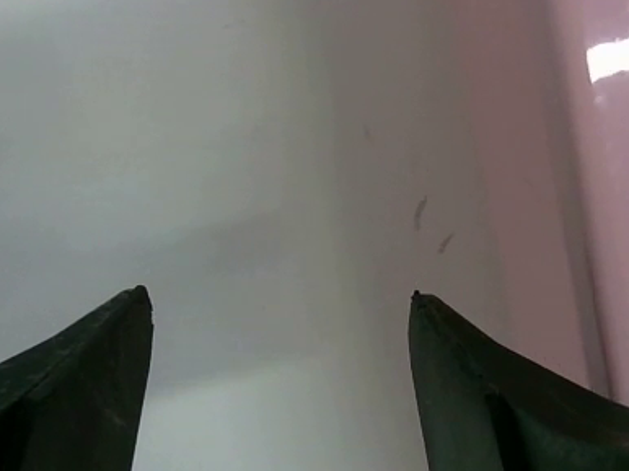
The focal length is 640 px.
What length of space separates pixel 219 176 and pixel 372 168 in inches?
2.30

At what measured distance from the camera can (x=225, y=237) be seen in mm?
248

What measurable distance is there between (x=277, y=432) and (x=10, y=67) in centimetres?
17.6

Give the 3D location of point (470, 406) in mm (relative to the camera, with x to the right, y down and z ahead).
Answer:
(24, 26, 97)

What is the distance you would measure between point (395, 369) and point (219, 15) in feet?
0.507

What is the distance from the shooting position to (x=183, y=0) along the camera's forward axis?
0.228m

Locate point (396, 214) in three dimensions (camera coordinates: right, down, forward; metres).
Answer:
(0.032, -0.008, 0.249)

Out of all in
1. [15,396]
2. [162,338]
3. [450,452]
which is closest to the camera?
[15,396]

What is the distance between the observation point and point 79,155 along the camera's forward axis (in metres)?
0.237

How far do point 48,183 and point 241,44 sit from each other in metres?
0.089

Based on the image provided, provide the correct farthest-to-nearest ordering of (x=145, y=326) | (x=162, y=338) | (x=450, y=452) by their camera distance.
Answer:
(x=162, y=338) > (x=145, y=326) > (x=450, y=452)

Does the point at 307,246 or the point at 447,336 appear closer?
the point at 447,336

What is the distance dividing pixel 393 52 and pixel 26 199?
14.8 centimetres

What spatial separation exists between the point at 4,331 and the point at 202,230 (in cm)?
8.9

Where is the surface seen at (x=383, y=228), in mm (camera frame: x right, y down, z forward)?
(27, -3, 250)

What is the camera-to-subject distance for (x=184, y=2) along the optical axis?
0.747 ft

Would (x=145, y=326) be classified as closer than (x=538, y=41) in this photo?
Yes

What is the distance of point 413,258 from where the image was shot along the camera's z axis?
254 millimetres

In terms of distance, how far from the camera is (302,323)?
0.257m

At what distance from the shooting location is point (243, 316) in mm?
255

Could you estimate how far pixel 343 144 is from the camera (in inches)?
9.54

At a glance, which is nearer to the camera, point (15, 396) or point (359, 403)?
point (15, 396)

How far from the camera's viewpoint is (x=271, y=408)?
0.264 metres
